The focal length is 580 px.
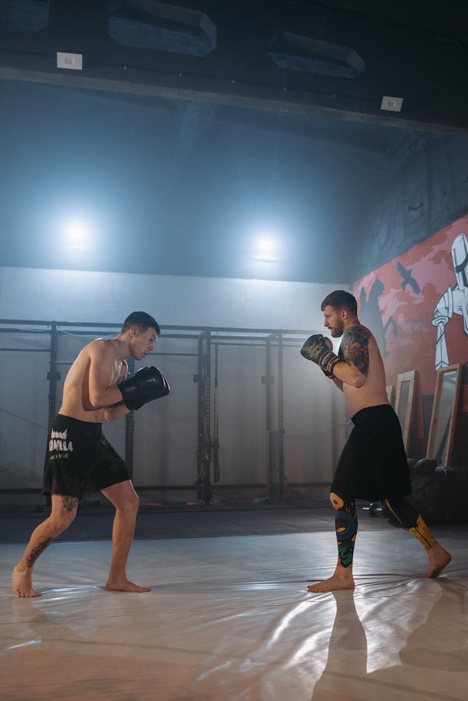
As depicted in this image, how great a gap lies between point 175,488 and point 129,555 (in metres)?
3.62

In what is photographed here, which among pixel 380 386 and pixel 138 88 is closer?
pixel 380 386

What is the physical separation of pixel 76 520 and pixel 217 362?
9.40 feet

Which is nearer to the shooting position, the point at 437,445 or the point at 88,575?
the point at 88,575

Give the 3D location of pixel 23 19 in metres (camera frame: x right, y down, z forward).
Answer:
(-1.44, -2.26, 3.95)

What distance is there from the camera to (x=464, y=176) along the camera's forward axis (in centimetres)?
560

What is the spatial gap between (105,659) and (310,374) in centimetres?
644

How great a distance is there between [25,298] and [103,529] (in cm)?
354

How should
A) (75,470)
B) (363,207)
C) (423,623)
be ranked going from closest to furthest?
(423,623)
(75,470)
(363,207)

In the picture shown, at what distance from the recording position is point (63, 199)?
22.9 ft

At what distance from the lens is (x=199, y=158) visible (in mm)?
6984

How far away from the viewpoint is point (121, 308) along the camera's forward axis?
24.3 ft

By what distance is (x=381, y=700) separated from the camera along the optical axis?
1.33 meters

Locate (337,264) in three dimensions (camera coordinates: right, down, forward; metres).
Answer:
(1.44, -1.19, 8.05)

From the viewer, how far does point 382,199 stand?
7.26 m

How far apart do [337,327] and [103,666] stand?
179 centimetres

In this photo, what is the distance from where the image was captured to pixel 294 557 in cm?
345

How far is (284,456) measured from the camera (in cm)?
767

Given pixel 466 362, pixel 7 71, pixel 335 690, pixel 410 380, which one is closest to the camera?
pixel 335 690

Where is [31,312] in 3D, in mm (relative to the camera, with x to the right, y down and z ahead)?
(-2501, -474, 7145)

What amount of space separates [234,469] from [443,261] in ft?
11.9

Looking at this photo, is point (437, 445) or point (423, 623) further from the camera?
point (437, 445)

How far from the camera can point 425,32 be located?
13.8 feet
